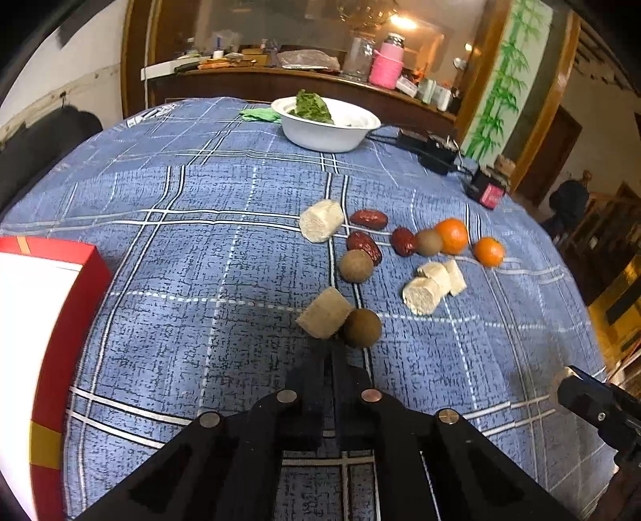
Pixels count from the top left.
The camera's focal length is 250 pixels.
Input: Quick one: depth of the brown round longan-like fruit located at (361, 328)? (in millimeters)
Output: Roughly 121 millimeters
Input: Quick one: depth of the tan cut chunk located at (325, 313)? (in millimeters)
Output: Roughly 124 millimeters
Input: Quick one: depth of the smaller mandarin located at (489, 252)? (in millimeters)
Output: Roughly 198 millimeters
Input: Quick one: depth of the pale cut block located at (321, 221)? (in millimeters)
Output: Roughly 166 millimeters
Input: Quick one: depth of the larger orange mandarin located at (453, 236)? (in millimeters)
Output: Roughly 187 millimeters
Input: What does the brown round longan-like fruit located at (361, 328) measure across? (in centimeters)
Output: Roughly 2.0 centimeters
